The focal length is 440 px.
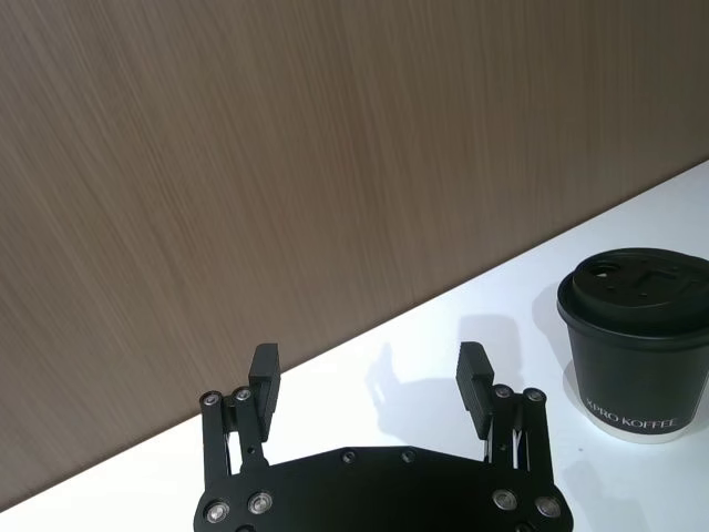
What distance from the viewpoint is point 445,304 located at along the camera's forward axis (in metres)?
0.469

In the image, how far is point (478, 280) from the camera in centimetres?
49.3

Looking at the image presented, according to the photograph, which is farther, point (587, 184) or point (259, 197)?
point (587, 184)

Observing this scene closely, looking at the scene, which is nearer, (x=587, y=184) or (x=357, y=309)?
(x=357, y=309)

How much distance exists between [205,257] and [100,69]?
155mm

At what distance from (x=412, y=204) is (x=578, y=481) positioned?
0.275 metres

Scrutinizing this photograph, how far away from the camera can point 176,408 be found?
0.403 meters

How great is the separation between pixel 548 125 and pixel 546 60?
0.223 ft

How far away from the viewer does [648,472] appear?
0.841ft

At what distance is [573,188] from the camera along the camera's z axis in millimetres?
531

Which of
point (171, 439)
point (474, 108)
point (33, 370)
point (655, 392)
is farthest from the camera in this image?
point (474, 108)

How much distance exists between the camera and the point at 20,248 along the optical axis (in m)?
0.310

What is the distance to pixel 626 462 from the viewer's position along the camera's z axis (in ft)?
0.869

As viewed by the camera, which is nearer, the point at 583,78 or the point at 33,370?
the point at 33,370

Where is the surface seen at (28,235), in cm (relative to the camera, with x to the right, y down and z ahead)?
(-23.3, -2.4, 31.0)

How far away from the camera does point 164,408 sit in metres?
0.397

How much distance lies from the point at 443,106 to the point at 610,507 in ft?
1.133

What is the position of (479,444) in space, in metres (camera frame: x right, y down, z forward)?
(0.088, 0.124, 0.305)

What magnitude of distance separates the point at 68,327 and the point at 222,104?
0.699 ft

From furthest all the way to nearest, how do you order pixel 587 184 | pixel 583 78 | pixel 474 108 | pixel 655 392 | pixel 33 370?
pixel 587 184 > pixel 583 78 > pixel 474 108 > pixel 33 370 > pixel 655 392

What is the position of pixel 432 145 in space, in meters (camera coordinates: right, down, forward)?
(0.078, -0.121, 0.429)

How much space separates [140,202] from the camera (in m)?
0.335

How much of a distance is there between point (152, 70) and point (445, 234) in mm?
311
